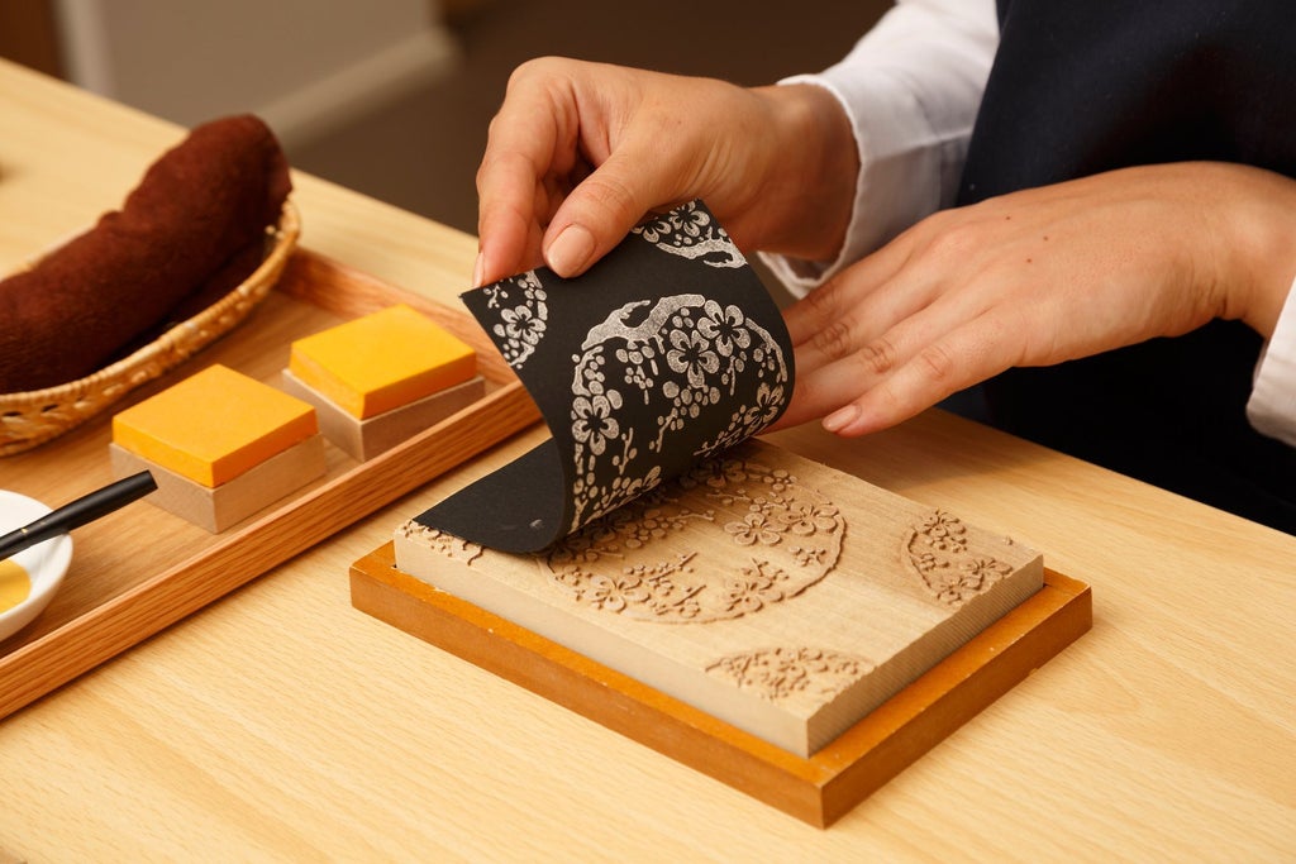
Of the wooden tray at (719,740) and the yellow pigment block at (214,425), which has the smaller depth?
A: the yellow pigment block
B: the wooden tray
B: the wooden tray
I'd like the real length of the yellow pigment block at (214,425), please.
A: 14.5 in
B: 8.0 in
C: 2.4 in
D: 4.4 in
C: 2.4 in
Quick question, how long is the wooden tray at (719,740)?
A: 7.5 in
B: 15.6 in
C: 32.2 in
A: 7.5 in
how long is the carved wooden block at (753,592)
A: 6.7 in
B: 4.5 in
A: 6.7 in
